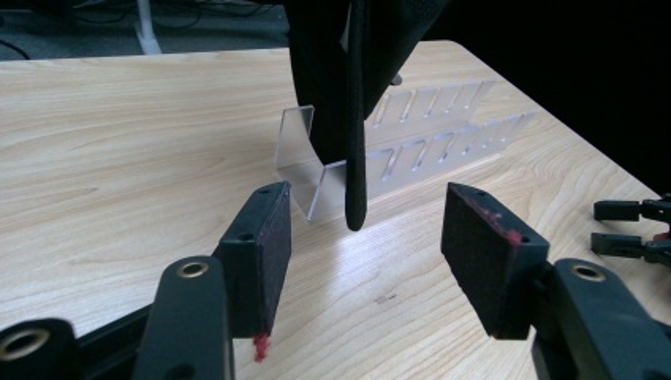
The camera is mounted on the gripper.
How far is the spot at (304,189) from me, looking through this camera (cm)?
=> The spot at (304,189) sits about 31.1 centimetres away.
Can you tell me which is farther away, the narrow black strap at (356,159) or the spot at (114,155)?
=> The spot at (114,155) is further.
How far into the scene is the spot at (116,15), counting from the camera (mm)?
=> The spot at (116,15) sits about 1513 millimetres away.
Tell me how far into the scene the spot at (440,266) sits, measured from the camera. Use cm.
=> Roughly 29.7 centimetres from the viewpoint.
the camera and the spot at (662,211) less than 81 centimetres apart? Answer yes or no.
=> yes
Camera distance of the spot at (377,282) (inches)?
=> About 10.6 inches.
